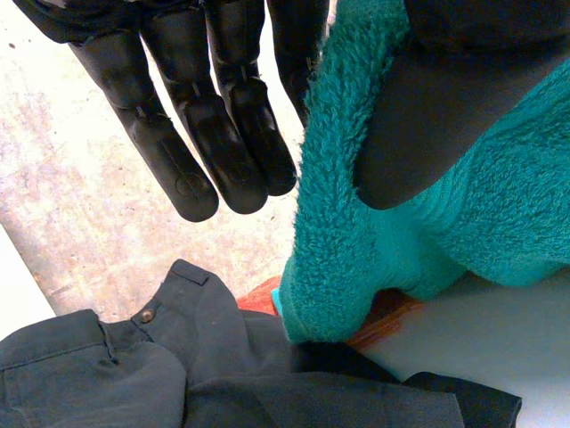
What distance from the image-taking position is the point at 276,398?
188 millimetres

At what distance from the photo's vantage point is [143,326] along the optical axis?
0.392m

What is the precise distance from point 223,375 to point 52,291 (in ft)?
1.362

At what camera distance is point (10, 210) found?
19.55 inches

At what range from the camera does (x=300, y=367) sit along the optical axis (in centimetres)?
25.0

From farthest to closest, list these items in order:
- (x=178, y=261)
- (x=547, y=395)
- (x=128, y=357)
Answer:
(x=178, y=261), (x=128, y=357), (x=547, y=395)

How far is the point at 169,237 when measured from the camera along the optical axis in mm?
549

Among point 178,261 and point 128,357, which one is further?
point 178,261

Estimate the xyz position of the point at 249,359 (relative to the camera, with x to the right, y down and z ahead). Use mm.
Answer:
(-27, 106, 259)

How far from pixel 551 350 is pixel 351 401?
0.166 meters

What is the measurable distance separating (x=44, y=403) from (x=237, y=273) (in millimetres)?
351

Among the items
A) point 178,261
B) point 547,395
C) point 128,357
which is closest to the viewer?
point 547,395

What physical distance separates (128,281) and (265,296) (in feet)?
0.825

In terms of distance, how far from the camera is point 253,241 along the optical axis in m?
0.580

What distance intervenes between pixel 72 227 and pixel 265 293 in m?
0.316

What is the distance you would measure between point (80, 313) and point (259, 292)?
0.195 m

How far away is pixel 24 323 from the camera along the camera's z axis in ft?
1.598

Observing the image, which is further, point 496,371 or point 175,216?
point 175,216

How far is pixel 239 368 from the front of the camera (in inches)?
9.80

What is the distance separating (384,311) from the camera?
0.339 meters

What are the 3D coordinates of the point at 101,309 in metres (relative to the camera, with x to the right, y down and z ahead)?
(-0.287, 0.144, 0.539)

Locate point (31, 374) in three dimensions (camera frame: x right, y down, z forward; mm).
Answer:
(-188, 117, 256)
